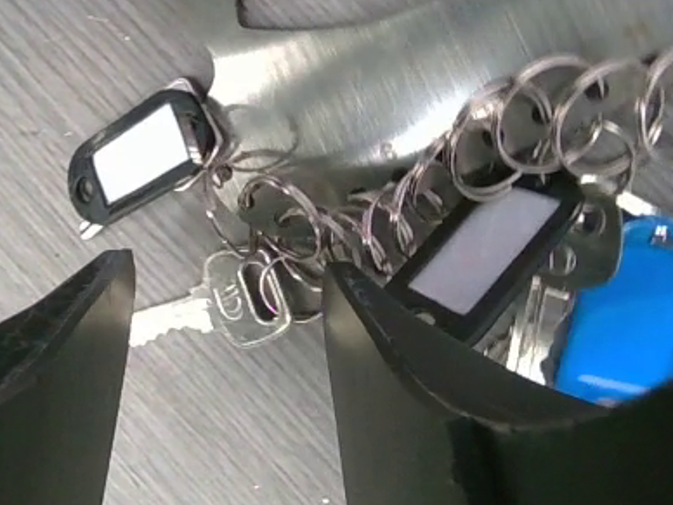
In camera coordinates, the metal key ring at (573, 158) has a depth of 0.131 m.
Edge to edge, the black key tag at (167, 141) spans 0.022 m.
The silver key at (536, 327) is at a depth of 0.143 m.
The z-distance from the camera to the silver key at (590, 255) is 0.131 m.
